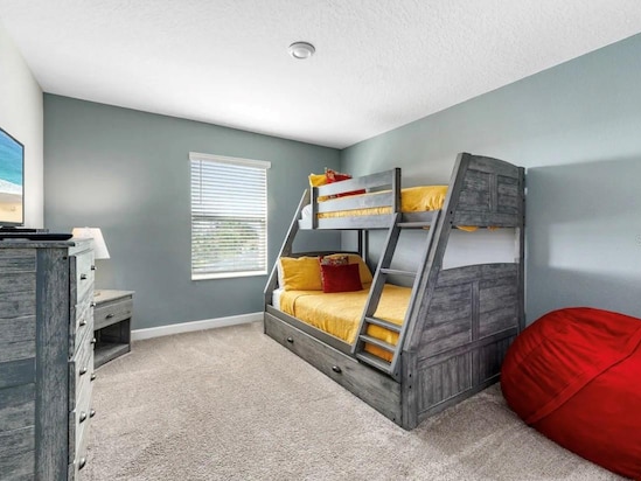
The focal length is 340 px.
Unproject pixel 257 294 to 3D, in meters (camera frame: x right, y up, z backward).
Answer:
(-0.78, -0.67, -4.19)

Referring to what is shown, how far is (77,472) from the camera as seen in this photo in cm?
143

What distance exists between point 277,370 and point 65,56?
2834 millimetres

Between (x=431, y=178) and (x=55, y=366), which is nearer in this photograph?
(x=55, y=366)

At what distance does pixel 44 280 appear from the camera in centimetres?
121

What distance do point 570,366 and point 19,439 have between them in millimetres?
2473

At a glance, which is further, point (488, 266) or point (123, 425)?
point (488, 266)

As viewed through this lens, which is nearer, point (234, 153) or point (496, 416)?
point (496, 416)

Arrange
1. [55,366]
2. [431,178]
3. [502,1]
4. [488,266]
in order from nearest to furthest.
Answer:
[55,366], [502,1], [488,266], [431,178]

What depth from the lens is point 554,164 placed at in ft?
8.08

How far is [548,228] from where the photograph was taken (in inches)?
96.3

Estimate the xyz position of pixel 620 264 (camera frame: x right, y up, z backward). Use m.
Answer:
(1.21, -0.10, -1.38)

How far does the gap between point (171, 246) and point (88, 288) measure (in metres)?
2.01

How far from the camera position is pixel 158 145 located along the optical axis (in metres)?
3.55

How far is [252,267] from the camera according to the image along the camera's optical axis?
165 inches

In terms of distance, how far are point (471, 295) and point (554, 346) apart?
1.70 feet

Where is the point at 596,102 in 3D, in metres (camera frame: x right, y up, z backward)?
(1.54, 0.78, -1.91)

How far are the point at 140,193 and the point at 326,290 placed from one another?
2156 millimetres

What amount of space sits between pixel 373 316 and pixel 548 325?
1056mm

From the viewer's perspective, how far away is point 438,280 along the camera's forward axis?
2.07 m

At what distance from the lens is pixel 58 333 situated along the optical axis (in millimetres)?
1230

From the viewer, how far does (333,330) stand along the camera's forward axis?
2.63 meters

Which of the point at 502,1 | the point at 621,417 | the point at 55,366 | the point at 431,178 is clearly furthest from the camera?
the point at 431,178
